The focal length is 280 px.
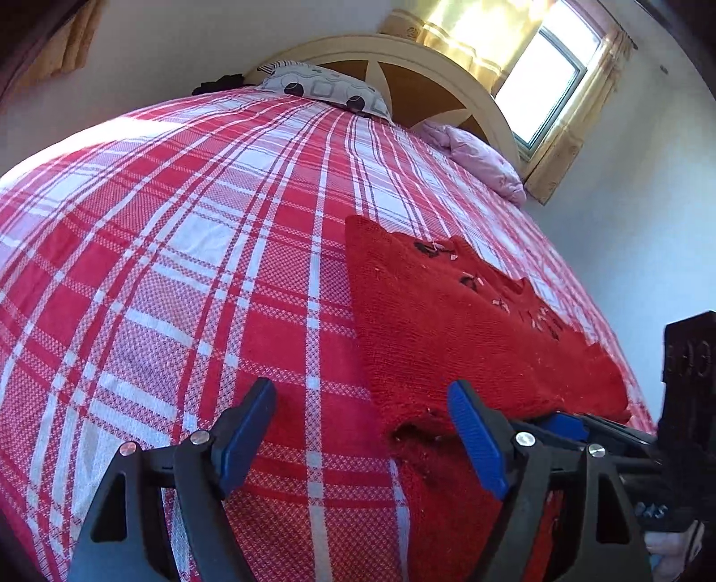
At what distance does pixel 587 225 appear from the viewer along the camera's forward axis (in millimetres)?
1465

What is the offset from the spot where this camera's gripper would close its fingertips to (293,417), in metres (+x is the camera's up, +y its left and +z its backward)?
(-0.012, 0.028, 0.021)

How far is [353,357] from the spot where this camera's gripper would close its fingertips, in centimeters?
1.8

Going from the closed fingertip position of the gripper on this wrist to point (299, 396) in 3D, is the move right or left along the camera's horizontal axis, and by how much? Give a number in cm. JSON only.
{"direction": "left", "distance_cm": 2.7}

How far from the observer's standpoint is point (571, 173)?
4.448 feet

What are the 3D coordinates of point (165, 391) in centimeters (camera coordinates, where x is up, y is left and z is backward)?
(-3.4, 7.9, -8.8)

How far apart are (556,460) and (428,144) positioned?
1.355 metres

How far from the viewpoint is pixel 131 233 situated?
126 millimetres

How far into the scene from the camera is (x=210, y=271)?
0.462 feet

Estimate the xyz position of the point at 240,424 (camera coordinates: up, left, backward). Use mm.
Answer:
(-39, 40, -80)

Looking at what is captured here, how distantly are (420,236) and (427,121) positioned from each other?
1310mm

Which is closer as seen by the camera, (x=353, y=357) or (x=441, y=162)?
(x=353, y=357)

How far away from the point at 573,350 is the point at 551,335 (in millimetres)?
50

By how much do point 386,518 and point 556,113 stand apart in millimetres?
2135

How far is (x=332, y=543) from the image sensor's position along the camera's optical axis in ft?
0.254

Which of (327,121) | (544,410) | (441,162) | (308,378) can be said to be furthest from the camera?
(441,162)

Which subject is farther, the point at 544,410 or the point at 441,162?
the point at 441,162

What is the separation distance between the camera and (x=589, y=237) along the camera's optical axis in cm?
143.9

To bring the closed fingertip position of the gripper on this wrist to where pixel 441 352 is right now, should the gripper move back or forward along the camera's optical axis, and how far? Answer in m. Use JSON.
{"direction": "forward", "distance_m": 0.025}

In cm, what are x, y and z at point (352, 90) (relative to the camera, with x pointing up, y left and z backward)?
(87.6, 3.1, -85.6)

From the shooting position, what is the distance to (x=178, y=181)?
179mm

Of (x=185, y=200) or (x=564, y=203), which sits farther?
(x=564, y=203)

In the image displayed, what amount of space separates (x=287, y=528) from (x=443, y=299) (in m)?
0.170

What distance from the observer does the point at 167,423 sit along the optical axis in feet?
0.262

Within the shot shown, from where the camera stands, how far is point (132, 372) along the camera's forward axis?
8.3 cm

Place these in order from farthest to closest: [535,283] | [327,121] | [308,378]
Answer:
[327,121] > [535,283] > [308,378]

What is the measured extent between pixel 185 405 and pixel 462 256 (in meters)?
0.281
